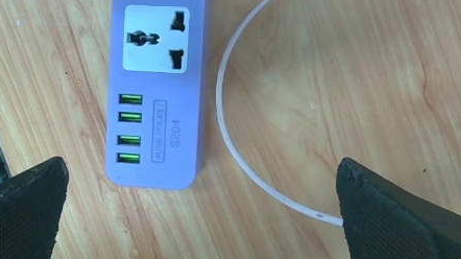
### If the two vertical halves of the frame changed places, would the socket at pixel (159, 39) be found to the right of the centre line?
yes

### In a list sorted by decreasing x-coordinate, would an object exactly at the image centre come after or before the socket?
before

